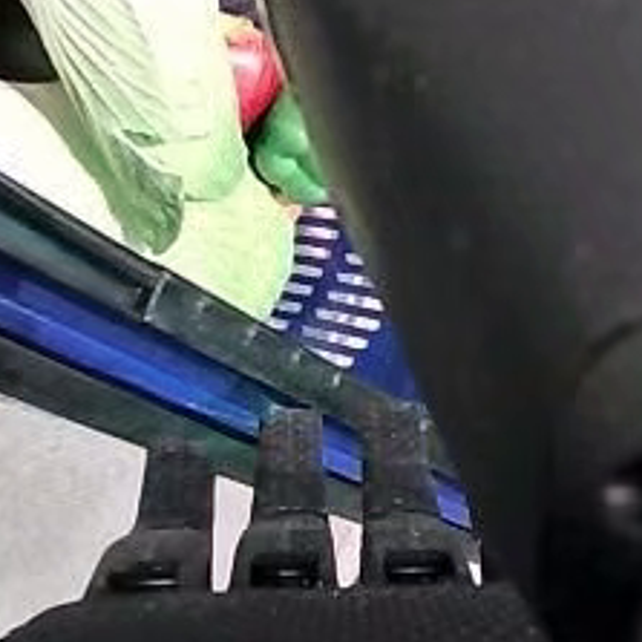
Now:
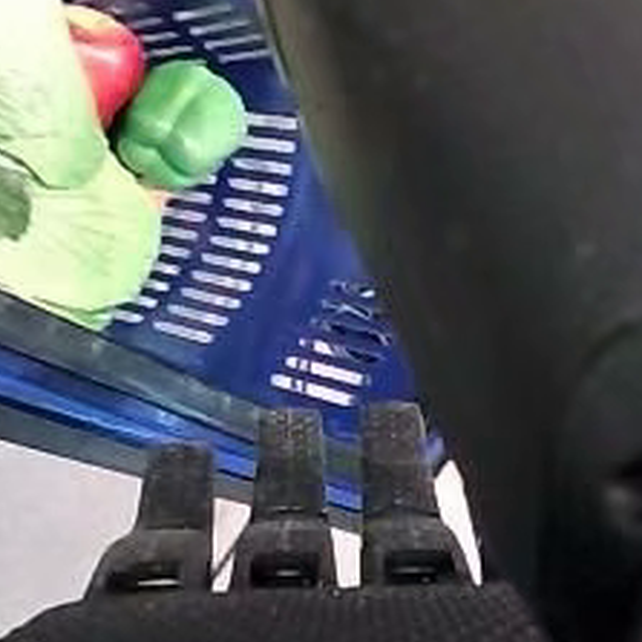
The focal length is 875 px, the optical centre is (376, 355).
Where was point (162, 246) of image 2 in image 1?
[295, 264]
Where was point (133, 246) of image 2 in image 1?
[266, 264]
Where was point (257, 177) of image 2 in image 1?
hidden
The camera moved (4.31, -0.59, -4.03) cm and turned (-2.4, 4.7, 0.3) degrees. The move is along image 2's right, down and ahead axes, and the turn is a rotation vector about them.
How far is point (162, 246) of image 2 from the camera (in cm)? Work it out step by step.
Same point in image 1: (295, 264)
Lens distortion: small
Corrected for the turn = (295, 264) rotated by (2.4, -4.7, -0.3) degrees = (221, 226)
Shift in x = 221 - 162 = 59 px
Pixels from centre = 221 - 376 = -155 px
Depth = (focal length · move right - pixels from centre · move ahead) / shift = (875 · 4.31 - (-155) · (-4.03)) / 59 = (3771.25 - 624.65) / 59 = 3146.6 / 59 = 53.3 cm
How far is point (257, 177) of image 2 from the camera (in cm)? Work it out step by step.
Same point in image 1: hidden, so can't triangulate
Depth by eye ≈ 52.6 cm
